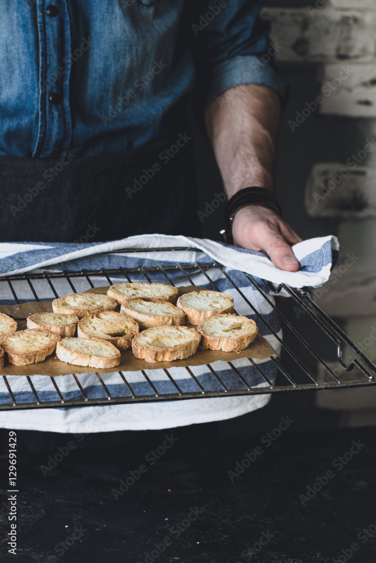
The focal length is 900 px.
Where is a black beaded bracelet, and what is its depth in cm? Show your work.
Pixel: (244, 201)
Edge pixels: (220, 231), (269, 191)
Span in pixels = √((269 - 220)² + (231 - 191)²) = 63 px
Physical span ≈ 7.5 cm
Depth = focal length × physical span / span in pixels = 900 × 7.5 / 63 = 107.1 cm
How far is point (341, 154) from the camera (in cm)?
133.8
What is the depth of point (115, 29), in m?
1.019
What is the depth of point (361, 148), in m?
1.340
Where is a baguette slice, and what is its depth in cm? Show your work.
Pixel: (143, 291)
Edge pixels: (107, 291), (178, 293)
Span in pixels = √((178 - 107)² + (293 - 291)²) = 71 px
Physical span ≈ 7.3 cm
Depth = focal length × physical span / span in pixels = 900 × 7.3 / 71 = 92.5 cm
